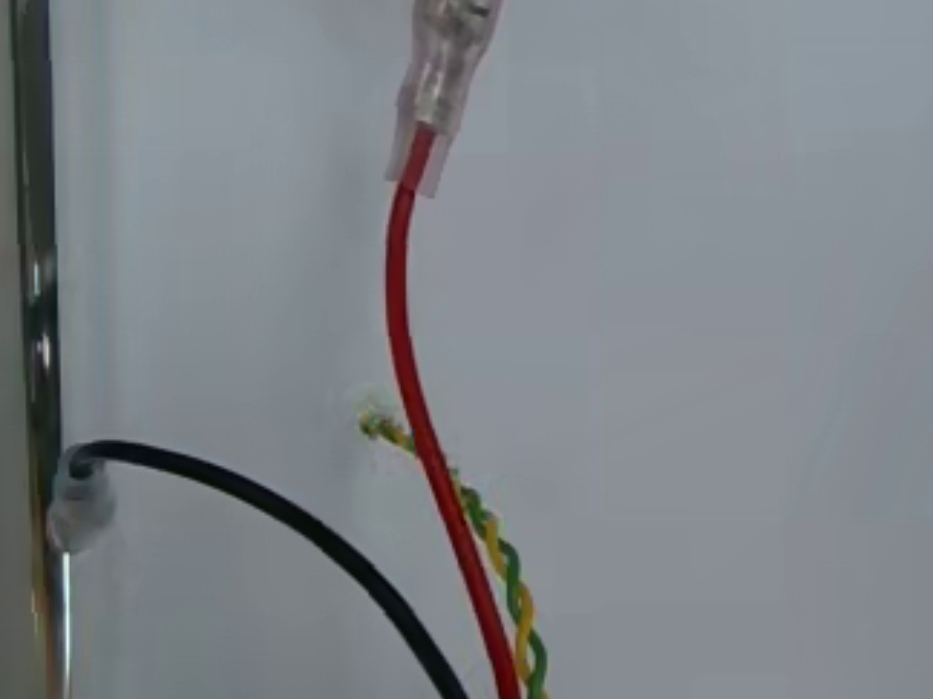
Suppose the white connector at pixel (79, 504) and a cup placed at the exact middle of the image trade positions. Which way does the cup travel, left or right?
Options: right | left
left

Moving the white connector which way, left or right, would make it less off-centre in the picture?
Options: left | right
right

